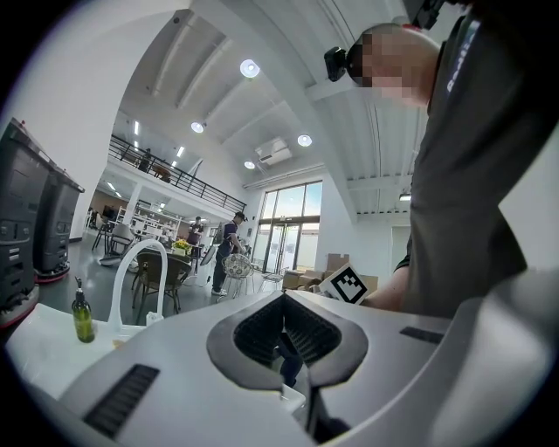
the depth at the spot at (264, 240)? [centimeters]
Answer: 616.2 centimeters
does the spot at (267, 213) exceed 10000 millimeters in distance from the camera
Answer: nope
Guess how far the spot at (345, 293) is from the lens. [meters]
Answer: 0.181 meters
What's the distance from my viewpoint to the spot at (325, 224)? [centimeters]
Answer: 450.1 centimeters
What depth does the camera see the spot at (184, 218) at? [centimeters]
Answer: 587.3 centimeters
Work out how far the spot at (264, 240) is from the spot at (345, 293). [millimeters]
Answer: 6086 millimeters
